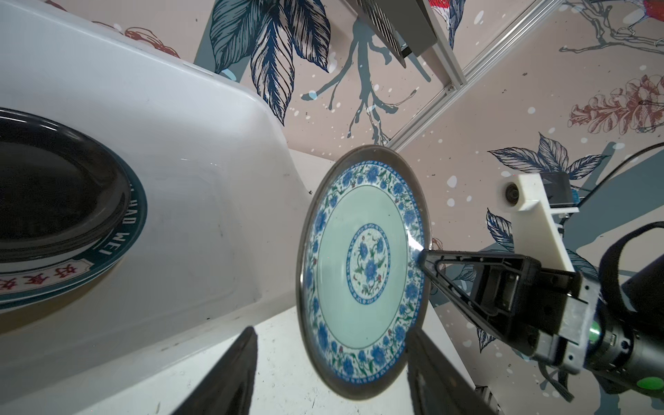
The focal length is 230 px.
Distance the end effector must still advance to come level with the plate @ (363, 284)?
A) 0.057 m
B) 0.099 m
C) 0.171 m
Answer: A
How far do I need to slide sideways to line up with the plate @ (363, 284)?
A) 0.024 m to the right
B) 0.024 m to the left
Answer: A
